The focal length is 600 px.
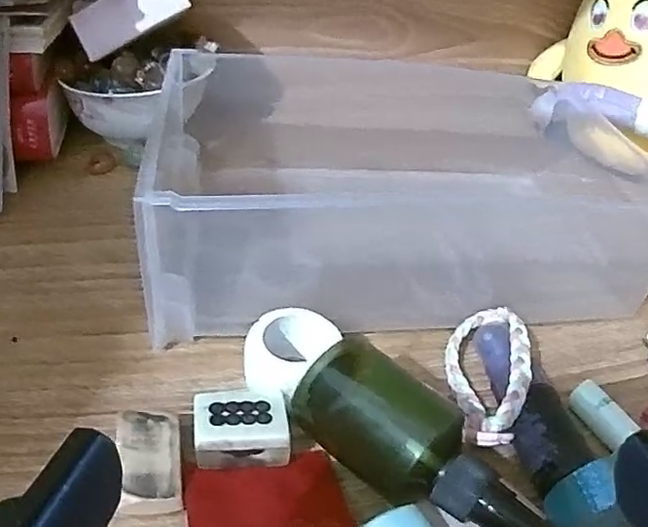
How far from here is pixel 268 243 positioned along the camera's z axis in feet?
0.74

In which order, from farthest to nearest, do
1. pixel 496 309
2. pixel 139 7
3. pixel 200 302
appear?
pixel 139 7, pixel 496 309, pixel 200 302

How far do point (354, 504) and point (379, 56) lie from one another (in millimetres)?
369

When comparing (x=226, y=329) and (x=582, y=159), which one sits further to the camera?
(x=582, y=159)

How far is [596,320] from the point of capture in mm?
296

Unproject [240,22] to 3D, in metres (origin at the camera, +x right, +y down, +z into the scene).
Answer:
(-0.065, -0.182, 0.426)

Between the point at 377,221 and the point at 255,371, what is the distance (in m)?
0.07

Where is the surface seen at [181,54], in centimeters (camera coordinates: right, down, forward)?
(-8.3, -12.0, 32.3)

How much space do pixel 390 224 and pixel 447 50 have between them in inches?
12.05

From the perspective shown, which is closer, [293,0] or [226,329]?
[226,329]

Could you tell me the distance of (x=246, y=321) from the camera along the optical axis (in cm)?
25.6

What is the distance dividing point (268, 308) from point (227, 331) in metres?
0.02

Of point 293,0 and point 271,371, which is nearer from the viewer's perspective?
point 271,371

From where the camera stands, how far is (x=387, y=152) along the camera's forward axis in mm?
388

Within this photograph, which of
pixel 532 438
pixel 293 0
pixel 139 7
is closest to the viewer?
pixel 532 438

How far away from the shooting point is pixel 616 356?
27.6cm

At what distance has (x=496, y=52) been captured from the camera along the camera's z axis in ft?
1.59

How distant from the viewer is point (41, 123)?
0.33 metres

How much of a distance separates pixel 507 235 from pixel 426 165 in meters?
0.16

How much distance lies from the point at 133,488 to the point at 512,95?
12.84 inches

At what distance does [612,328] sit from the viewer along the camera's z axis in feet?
0.96

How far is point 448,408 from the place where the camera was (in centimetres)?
19.5

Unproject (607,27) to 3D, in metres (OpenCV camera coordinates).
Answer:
(0.211, -0.178, 0.388)
